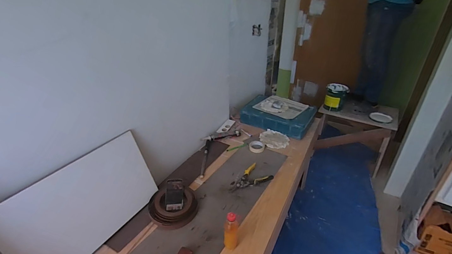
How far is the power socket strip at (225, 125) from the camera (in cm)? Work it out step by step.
Opposite edges: (216, 132), (235, 121)
Real size ≈ 15.4 cm
Apparent size = √((235 − 216)² + (132 − 121)²) = 22 px
Focal length ≈ 240 px
Distance = focal length × real size / apparent size = 240 × 15.4 / 22 = 168.0 cm
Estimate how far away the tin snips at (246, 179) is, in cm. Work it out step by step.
Opposite edges: (229, 190), (272, 175)
Real size ≈ 23.9 cm
Apparent size = √((272 − 229)² + (190 − 175)²) = 46 px
Distance = focal length × real size / apparent size = 240 × 23.9 / 46 = 124.7 cm
